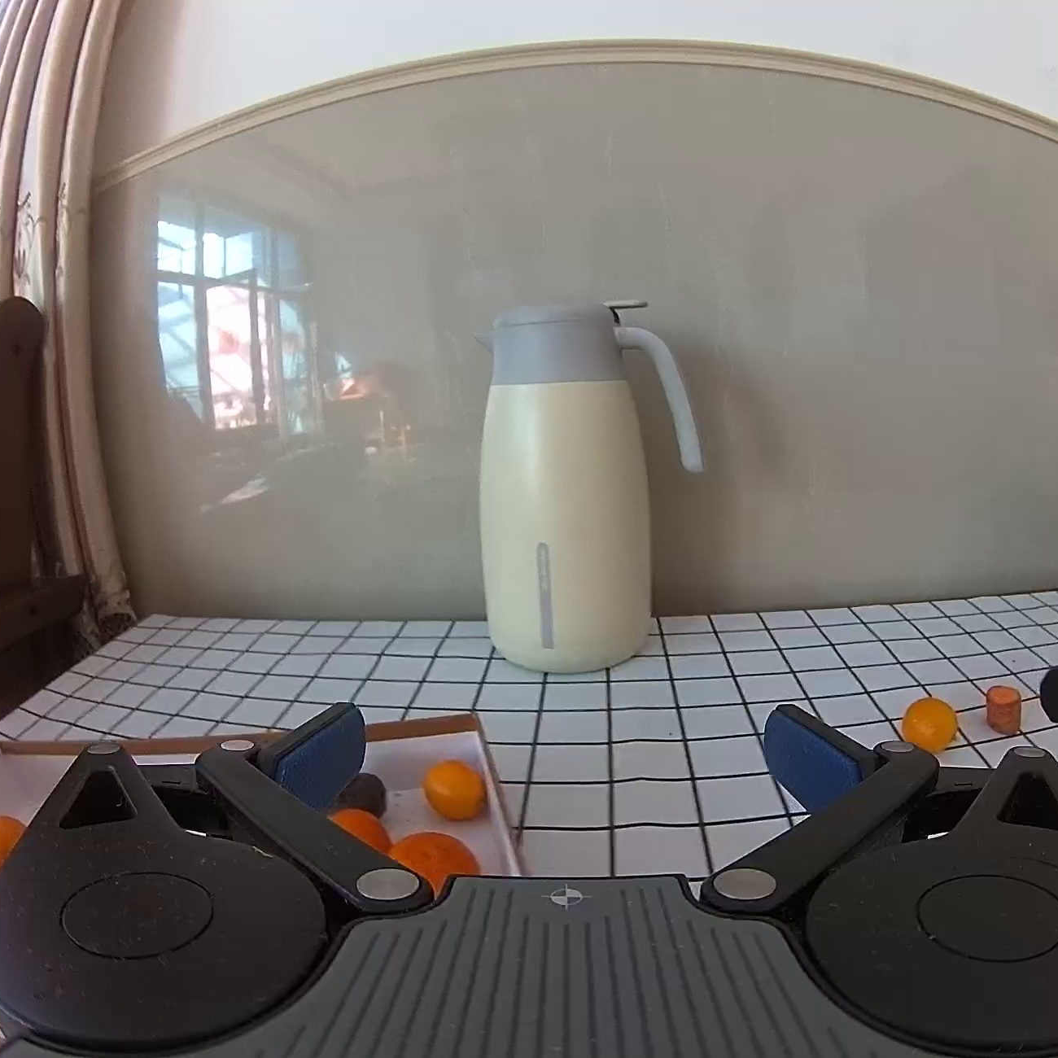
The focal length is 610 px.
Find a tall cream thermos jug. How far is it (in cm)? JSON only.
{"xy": [565, 483], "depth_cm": 41.9}
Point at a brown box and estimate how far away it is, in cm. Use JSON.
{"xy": [402, 751], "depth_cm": 31.1}
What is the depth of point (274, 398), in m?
0.554
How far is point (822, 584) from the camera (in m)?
0.571
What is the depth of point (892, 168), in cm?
44.8
